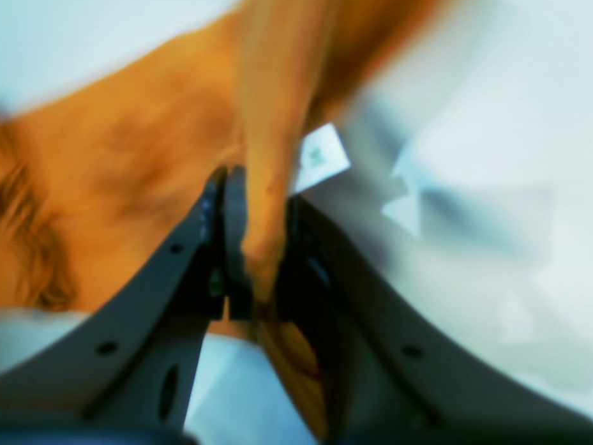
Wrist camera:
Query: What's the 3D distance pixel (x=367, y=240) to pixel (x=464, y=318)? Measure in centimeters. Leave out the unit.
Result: 5.3
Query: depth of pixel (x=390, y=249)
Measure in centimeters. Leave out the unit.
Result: 16.4
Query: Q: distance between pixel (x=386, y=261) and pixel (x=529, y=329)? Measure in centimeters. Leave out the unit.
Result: 6.1
